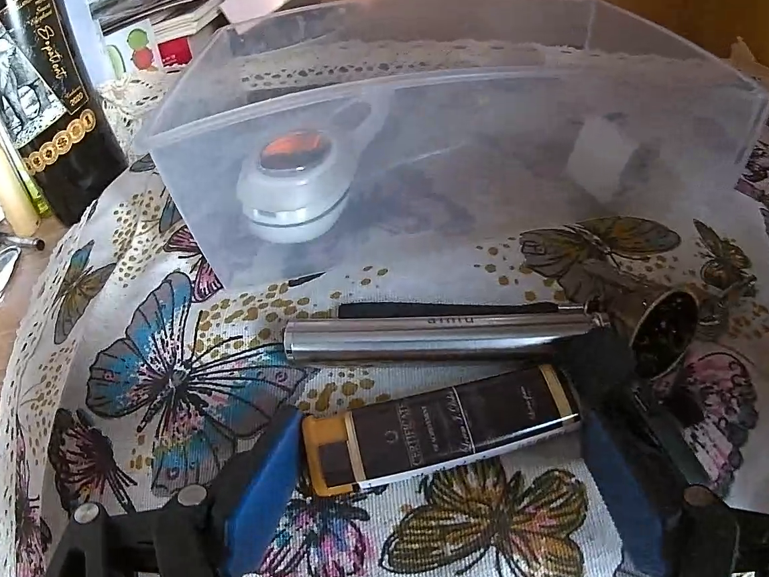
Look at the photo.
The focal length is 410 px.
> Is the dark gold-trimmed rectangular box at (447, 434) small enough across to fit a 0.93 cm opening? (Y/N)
N
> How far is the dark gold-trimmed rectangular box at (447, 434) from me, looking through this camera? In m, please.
0.105
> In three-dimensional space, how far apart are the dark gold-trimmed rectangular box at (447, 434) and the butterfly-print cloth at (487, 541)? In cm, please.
3.1
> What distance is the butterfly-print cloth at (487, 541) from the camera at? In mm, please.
95
